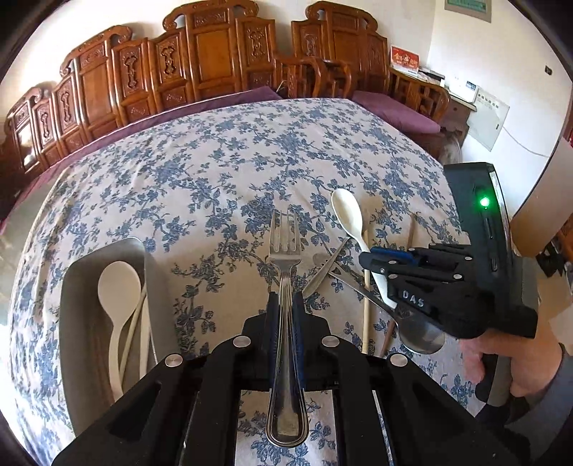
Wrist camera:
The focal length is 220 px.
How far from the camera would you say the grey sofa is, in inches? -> not in view
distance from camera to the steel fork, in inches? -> about 5.4in
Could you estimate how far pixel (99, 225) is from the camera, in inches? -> about 10.1in
